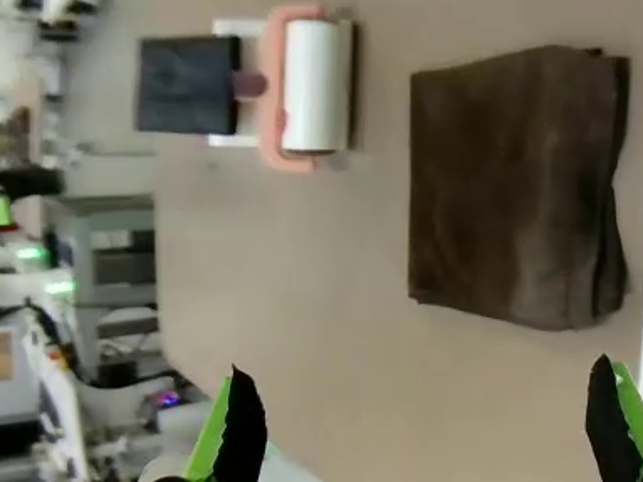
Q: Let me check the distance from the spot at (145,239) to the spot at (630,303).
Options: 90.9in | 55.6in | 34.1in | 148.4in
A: 90.9in
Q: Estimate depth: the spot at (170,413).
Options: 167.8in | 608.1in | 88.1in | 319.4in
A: 88.1in
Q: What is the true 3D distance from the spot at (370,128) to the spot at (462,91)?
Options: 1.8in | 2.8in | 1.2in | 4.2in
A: 4.2in
